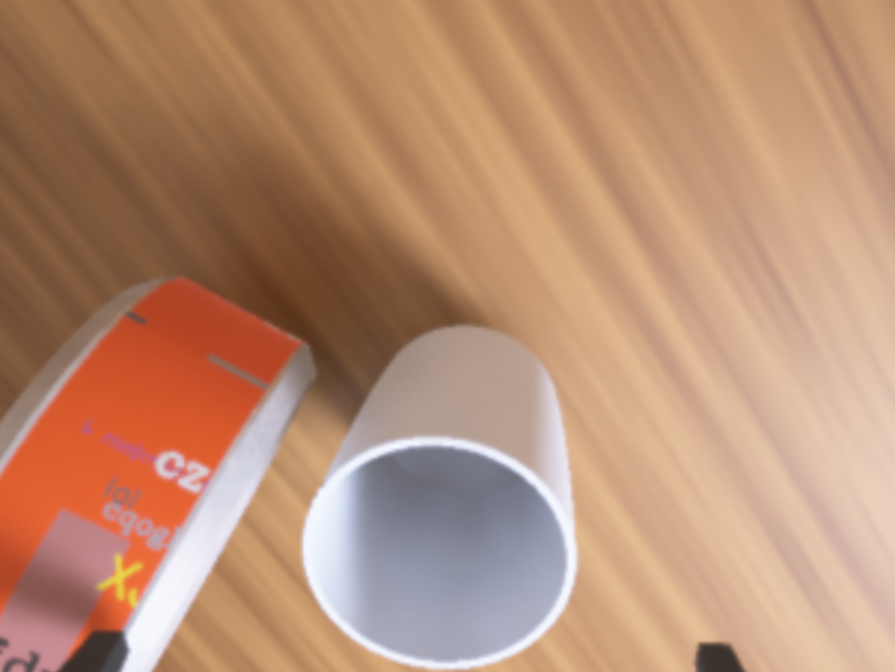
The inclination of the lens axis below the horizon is 69 degrees.
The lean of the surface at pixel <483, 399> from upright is 1 degree.
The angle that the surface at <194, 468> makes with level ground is 51 degrees.
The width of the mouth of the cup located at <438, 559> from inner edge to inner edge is 0.043 meters.
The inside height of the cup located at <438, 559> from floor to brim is 0.054 meters.
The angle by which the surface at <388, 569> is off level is 89 degrees.
